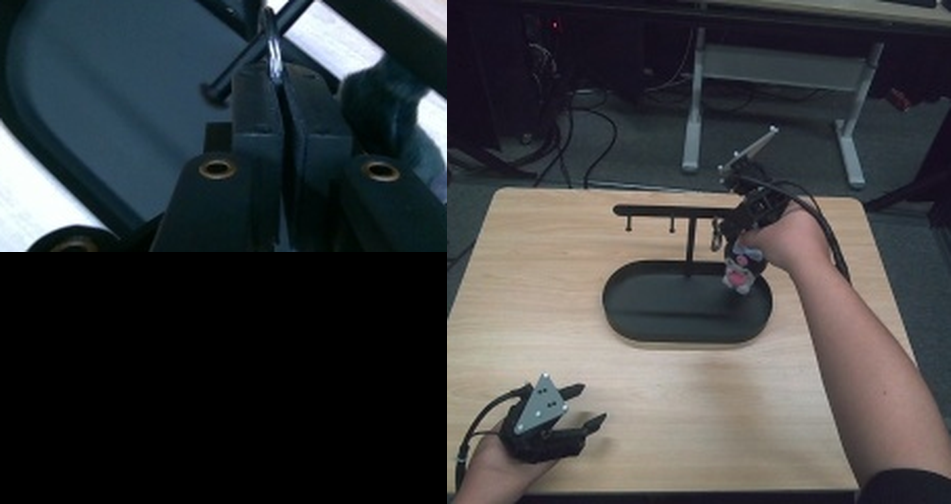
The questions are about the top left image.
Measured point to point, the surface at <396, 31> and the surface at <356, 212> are five centimetres apart.
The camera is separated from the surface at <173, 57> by thirty centimetres.
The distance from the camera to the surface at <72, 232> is seven centimetres.
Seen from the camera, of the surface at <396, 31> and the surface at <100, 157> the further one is the surface at <100, 157>.
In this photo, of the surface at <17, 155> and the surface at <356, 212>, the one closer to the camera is the surface at <356, 212>.
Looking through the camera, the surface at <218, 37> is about twenty-nine centimetres away.
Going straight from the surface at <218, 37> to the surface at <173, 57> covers three centimetres.
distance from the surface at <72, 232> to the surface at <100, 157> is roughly twenty-four centimetres
